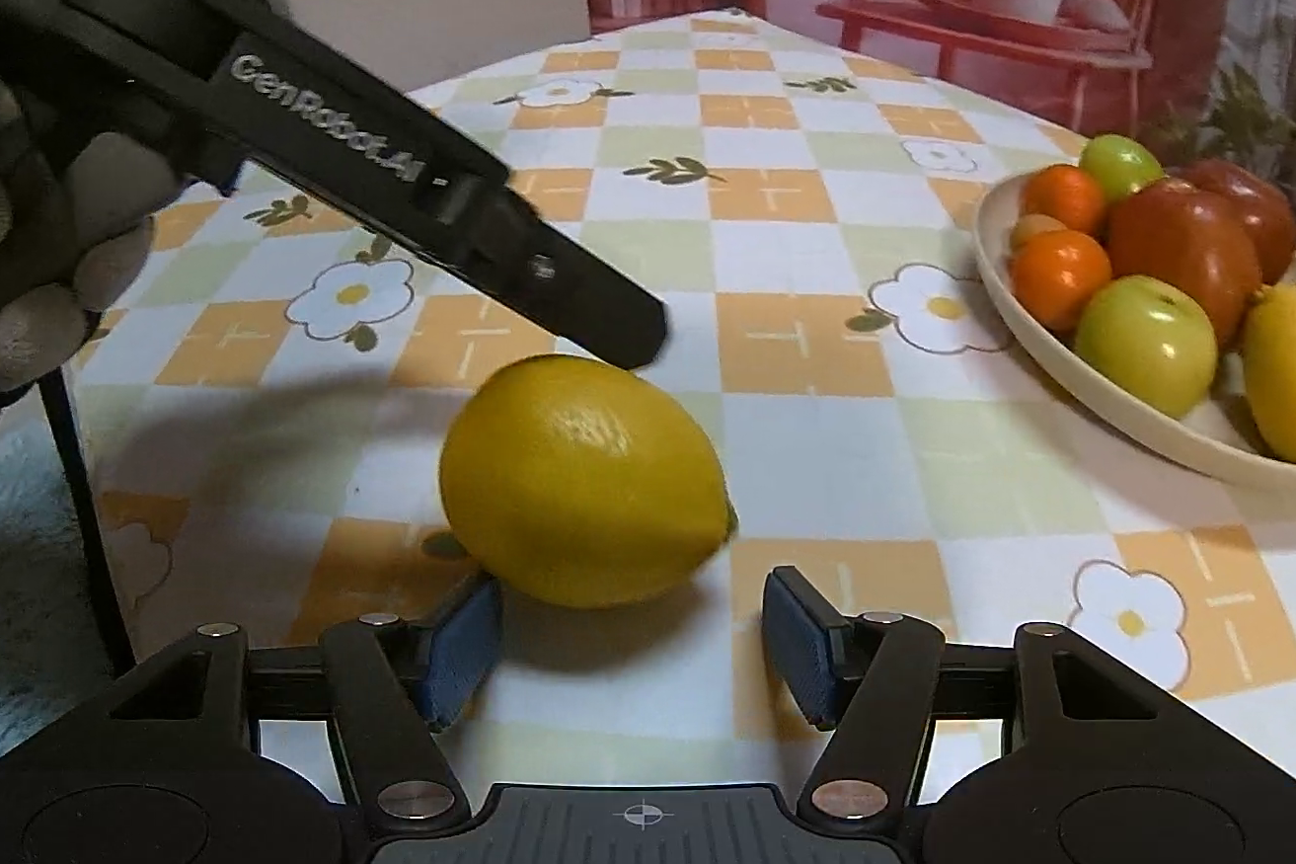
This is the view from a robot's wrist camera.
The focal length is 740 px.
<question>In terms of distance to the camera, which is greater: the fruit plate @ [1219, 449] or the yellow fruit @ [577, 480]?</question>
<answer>fruit plate</answer>
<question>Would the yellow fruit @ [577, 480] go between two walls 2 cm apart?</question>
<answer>No</answer>
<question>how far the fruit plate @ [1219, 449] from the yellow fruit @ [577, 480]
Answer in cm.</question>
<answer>18</answer>
